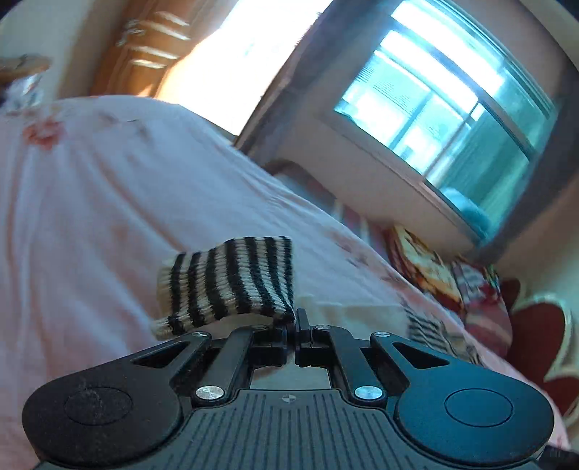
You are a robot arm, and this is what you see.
Does the point at (244, 44) appear closer to the camera than the sheet near (108, 216) in this picture?
no
between the point at (333, 33) and the point at (435, 112) which is further from camera
the point at (435, 112)
How far apart, point to point, are the point at (414, 131) and the point at (495, 187)?
about 2.8 ft
How far off is the point at (433, 100) from whoever took this picture?
about 5.0 ft
Camera distance of the point at (318, 140)?
about 5.6 ft
